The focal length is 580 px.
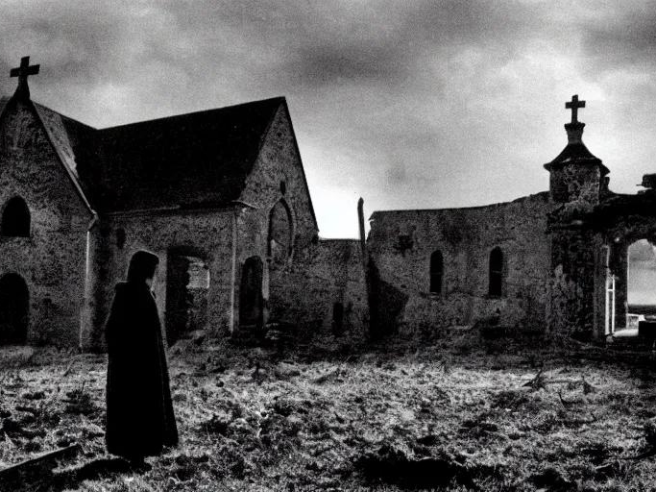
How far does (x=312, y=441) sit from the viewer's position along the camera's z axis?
25.1ft

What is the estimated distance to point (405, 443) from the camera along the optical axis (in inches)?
292

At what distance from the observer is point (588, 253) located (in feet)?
54.0

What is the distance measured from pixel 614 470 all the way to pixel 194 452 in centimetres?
475

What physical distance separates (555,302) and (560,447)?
1022cm

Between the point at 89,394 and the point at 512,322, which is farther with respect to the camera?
the point at 512,322

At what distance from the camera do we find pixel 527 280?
733 inches

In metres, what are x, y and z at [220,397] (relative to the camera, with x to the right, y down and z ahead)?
(-1.94, 2.73, 10.32)

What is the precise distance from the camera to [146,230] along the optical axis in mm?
19176

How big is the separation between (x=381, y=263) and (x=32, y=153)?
1302 centimetres

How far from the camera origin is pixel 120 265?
19454mm

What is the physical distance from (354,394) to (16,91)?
16.9 m

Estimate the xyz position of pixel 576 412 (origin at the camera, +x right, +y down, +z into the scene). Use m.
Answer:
(3.94, 2.64, 9.25)

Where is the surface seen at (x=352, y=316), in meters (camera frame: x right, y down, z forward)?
(0.90, 2.57, 20.93)

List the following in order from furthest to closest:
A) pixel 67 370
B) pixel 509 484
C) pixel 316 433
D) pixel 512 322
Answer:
pixel 512 322
pixel 67 370
pixel 316 433
pixel 509 484

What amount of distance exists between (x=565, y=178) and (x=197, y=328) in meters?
12.0

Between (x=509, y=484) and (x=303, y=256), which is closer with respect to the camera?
(x=509, y=484)

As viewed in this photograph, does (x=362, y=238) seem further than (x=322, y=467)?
Yes

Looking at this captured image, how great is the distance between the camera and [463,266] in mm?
19938

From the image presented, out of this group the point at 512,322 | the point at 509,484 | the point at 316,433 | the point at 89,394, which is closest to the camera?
the point at 509,484

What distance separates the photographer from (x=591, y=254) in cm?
1645

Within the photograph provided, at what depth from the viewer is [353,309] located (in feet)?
68.7

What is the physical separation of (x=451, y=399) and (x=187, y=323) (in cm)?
983
